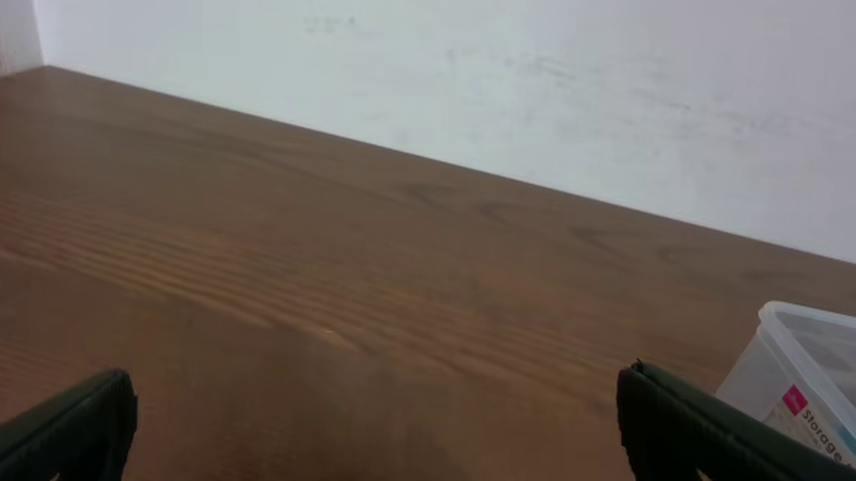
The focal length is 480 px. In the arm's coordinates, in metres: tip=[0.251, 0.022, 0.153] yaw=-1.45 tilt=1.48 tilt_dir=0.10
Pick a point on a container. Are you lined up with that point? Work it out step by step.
Container: at (812, 372)
Where the gripper would land if lowered straight down: below the picture
Error right in the picture ≈ 0.239 m
Error up in the picture ≈ 0.103 m
Picture right, in the arm's axes = (cos(yaw), sin(yaw)) = (cos(-1.45), sin(-1.45)) = (0.121, -0.993)
Picture up, in the arm's axes = (-sin(yaw), cos(yaw)) = (0.993, 0.121)
Move = error right · picture right + error up · picture up = 0.239 · (0.121, -0.993) + 0.103 · (0.993, 0.121) = (0.131, -0.225) m
New position = tip + move = (0.251, 0.022) + (0.131, -0.225) = (0.382, -0.203) m
Length of the move = √(0.131² + (-0.225)²) = 0.260 m
Lined up (within 0.02 m)? 0.260 ≥ 0.02, so no
